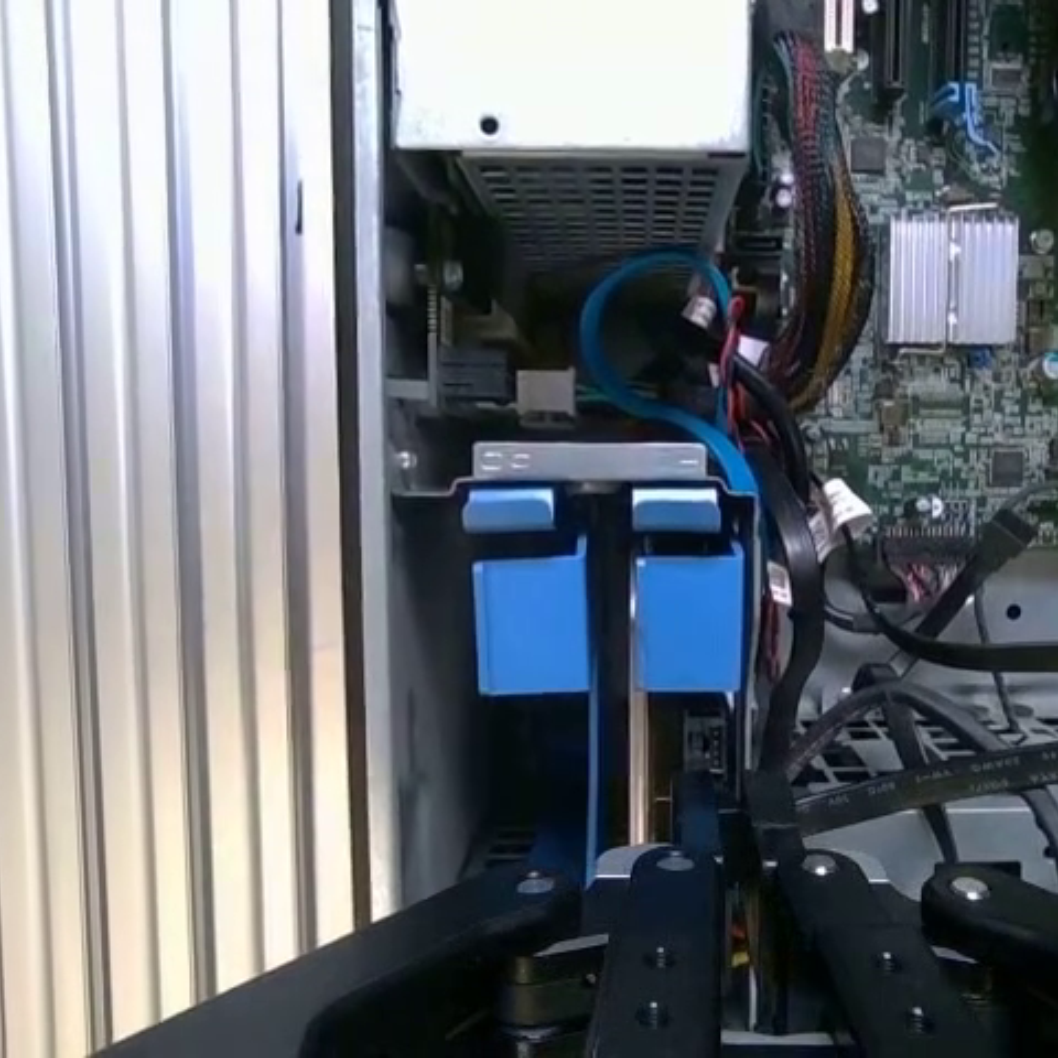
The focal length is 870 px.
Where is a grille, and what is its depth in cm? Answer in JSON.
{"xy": [565, 210], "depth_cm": 18.1}
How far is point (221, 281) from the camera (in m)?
0.309
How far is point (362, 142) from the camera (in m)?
0.144
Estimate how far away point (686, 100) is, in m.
0.150
